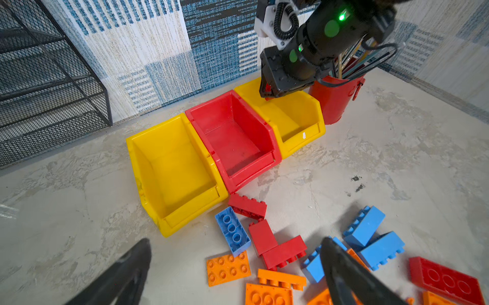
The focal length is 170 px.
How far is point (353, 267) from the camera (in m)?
0.072
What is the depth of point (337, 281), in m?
0.083
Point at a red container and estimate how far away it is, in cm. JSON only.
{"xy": [236, 136], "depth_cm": 40.7}
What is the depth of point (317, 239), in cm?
28.1
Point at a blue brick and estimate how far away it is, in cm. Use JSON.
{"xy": [238, 240], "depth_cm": 26.9}
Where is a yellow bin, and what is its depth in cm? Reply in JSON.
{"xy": [179, 180], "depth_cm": 35.3}
